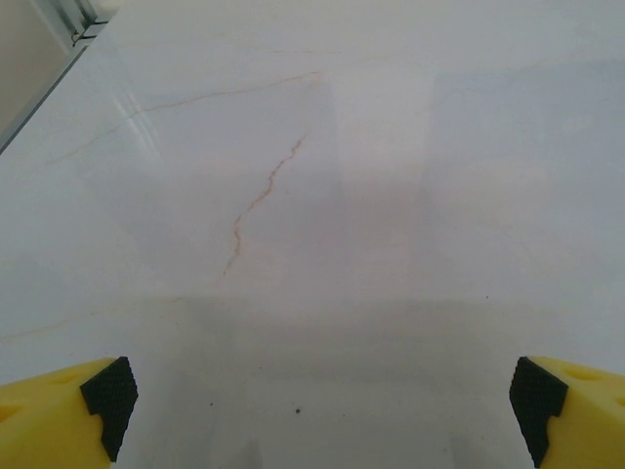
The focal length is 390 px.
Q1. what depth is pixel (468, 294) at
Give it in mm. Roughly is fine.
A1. around 152 millimetres

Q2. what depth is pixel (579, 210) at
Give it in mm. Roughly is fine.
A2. around 168 millimetres

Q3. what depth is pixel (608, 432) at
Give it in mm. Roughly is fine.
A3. around 64 millimetres

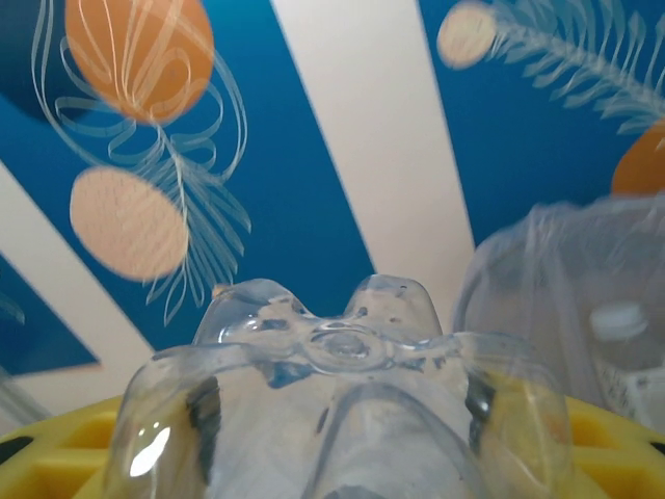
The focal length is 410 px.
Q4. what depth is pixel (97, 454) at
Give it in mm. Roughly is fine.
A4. around 60 millimetres

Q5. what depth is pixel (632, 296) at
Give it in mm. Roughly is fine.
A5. around 366 millimetres

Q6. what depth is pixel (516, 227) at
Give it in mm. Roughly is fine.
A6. around 364 millimetres

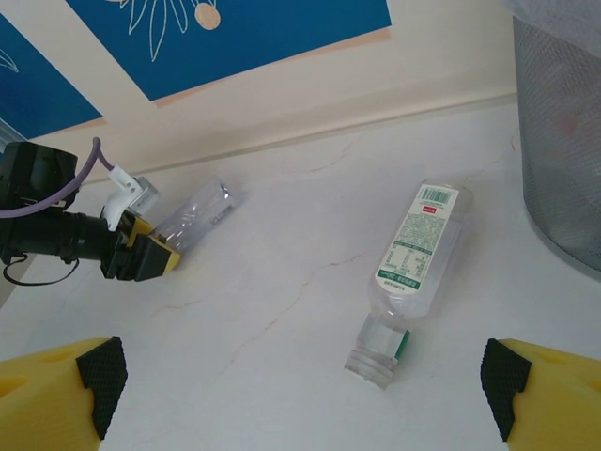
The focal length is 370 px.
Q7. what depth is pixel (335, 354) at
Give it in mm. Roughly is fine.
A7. around 376 millimetres

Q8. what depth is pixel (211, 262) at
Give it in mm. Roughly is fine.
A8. around 528 millimetres

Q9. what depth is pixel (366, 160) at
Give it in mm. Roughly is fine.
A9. around 519 millimetres

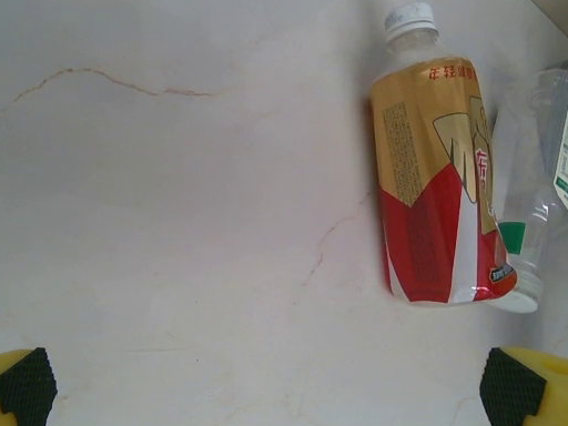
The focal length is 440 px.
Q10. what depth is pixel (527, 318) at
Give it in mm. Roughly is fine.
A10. around 401 millimetres

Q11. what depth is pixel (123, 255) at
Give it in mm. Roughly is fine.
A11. around 177 millimetres

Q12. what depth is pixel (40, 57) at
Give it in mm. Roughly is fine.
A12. around 166 millimetres

